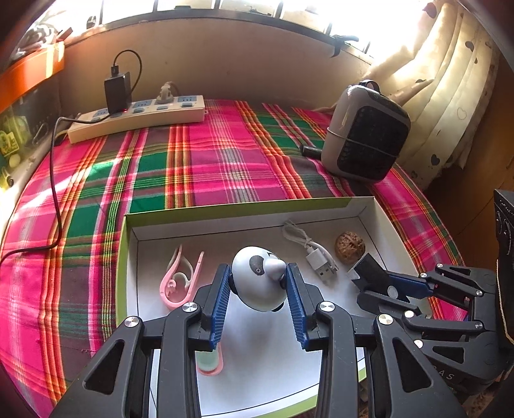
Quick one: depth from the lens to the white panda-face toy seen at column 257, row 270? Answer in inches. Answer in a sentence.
Relative to the camera, the white panda-face toy seen at column 257, row 270 sits at a depth of 4.4 in.

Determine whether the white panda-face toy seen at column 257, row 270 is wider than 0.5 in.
Yes.

